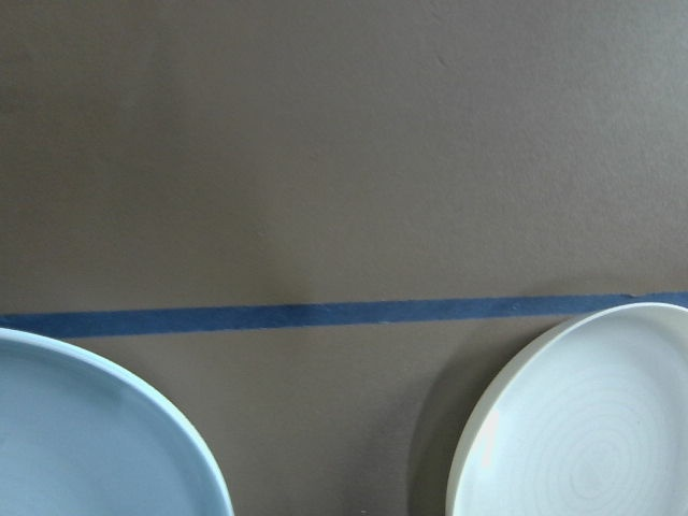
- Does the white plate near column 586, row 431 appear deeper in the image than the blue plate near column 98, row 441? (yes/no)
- yes
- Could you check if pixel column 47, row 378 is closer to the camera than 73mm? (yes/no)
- no
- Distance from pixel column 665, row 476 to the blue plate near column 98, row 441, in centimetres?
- 30.4cm
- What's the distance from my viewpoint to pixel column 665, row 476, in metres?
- 0.294m
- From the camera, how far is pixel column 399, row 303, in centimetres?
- 22.8cm
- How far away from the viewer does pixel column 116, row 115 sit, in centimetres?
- 17.5cm
